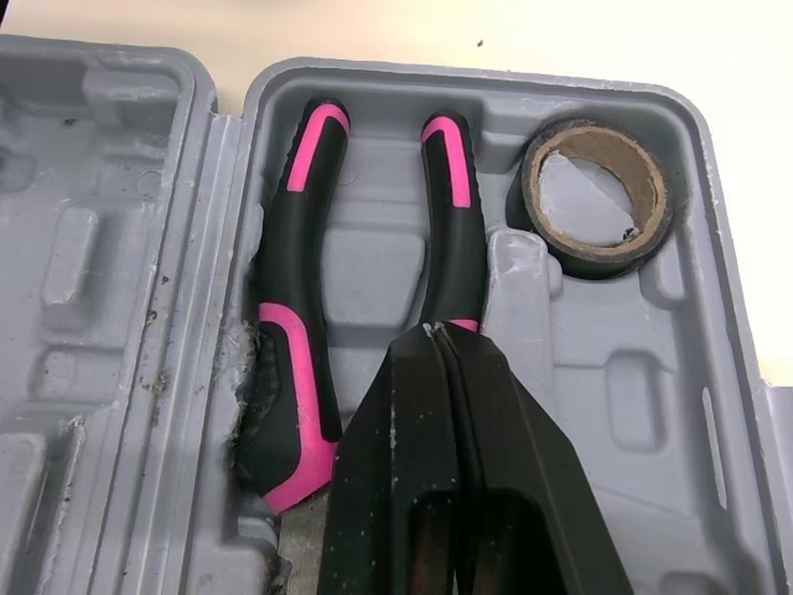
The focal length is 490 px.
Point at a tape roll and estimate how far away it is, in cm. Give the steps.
Pixel: (599, 143)
Edges: (544, 129), (642, 259)
Apparent span = √((642 - 544)² + (259 - 129)²) = 163 px
Actual span ≈ 4.2 cm
Depth = focal length × actual span / apparent span = 490 × 4.2 / 163 = 12.6 cm
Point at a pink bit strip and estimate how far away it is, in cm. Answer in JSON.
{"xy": [315, 467], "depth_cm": 9.5}
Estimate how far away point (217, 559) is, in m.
0.094
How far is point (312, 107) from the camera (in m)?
0.124
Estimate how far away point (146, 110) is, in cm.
12.1
